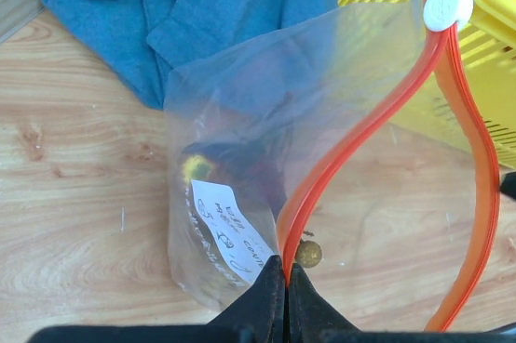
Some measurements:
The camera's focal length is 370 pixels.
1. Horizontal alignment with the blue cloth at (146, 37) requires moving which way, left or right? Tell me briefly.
left
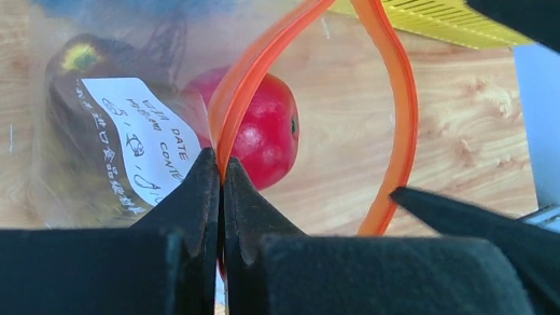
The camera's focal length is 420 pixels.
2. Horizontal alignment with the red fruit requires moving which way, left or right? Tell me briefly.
right
